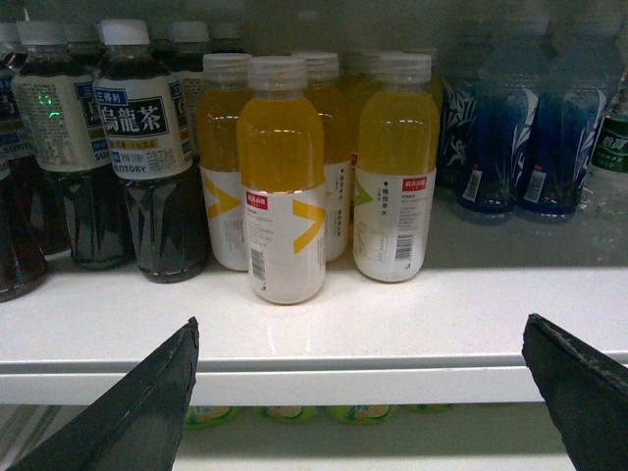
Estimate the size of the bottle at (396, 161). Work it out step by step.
Real size ~ 18.0 cm
Edge pixels: (388, 281), (404, 54)
Apparent size = sqrt((404 - 388)**2 + (281 - 54)**2) = 228 px
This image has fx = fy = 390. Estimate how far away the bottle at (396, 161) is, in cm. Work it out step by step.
Distance from the camera = focal length * real size / apparent size = 390 * 18.0 / 228 = 30.8 cm
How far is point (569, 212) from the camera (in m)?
0.444
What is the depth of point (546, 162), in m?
0.425
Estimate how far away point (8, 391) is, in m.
0.276
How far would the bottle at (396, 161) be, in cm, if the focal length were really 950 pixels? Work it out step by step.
Distance from the camera = focal length * real size / apparent size = 950 * 18.0 / 228 = 75.0 cm
